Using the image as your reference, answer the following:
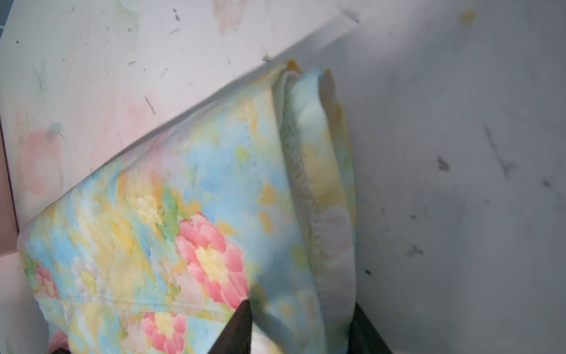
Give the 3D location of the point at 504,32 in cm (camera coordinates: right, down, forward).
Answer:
(7.1, -4.3, 6.6)

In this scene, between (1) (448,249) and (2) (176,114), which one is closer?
(1) (448,249)

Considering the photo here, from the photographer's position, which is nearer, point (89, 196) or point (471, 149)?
point (471, 149)

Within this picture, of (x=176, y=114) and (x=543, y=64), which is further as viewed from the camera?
(x=176, y=114)

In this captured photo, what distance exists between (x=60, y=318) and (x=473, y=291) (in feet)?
1.239

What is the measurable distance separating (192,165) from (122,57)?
142 millimetres

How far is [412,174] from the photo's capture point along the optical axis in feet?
0.260

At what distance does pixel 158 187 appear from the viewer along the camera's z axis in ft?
0.371

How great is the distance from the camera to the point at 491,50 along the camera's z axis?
2.66 inches

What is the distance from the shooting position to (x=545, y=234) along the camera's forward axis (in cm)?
6.1

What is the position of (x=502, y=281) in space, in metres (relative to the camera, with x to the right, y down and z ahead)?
(0.075, 0.033, 0.066)

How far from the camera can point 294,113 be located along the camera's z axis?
0.230 ft

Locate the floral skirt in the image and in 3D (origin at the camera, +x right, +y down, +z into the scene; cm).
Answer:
(184,220), at (-4.9, 2.0, 10.7)

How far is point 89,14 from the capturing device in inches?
7.86

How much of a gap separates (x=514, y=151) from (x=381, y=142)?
0.131ft

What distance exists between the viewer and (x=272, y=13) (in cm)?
10.8

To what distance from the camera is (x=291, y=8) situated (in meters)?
0.103

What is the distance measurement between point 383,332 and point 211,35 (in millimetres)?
167
